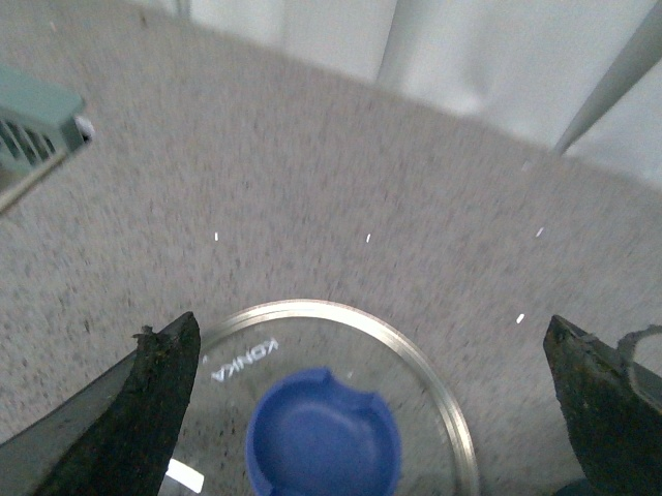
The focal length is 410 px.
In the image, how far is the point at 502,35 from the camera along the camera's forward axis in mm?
336

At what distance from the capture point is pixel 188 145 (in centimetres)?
31.2

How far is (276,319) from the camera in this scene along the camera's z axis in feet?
0.778

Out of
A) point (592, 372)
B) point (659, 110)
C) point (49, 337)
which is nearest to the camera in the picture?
point (592, 372)

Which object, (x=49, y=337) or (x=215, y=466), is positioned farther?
(x=49, y=337)

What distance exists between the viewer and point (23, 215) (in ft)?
0.833

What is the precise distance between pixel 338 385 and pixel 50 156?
0.963 feet

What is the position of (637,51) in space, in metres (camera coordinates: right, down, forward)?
(0.235, -0.156, 0.314)

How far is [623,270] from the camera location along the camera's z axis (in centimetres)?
31.2

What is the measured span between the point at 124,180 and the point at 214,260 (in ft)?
0.306

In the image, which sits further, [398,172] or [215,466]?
[398,172]

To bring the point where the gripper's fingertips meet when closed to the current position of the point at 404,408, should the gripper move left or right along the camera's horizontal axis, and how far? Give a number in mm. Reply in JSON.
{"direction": "right", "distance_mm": 29}

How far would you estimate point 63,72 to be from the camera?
0.340 m

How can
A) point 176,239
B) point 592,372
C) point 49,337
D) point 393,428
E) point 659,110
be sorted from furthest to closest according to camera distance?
point 659,110, point 176,239, point 49,337, point 393,428, point 592,372

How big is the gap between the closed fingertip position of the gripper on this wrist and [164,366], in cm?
4.8

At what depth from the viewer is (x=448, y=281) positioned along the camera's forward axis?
10.88 inches

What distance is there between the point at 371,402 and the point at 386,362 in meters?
0.069

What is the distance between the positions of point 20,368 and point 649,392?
0.247 m

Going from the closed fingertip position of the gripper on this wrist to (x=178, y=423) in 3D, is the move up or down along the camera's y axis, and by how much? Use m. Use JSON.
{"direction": "down", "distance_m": 0.018}

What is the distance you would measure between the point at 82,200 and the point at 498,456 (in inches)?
11.44

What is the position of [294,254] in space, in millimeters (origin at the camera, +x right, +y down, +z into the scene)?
(-23, 0, 267)

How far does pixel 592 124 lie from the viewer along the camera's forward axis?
1.209 ft

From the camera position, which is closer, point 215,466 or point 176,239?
point 215,466

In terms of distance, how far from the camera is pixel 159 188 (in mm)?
282

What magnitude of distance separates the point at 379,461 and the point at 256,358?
0.092 m

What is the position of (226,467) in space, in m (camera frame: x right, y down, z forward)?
(-0.048, 0.098, 0.188)

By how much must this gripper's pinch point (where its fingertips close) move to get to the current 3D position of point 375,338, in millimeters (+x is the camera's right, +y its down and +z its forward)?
(16, 30, 139)
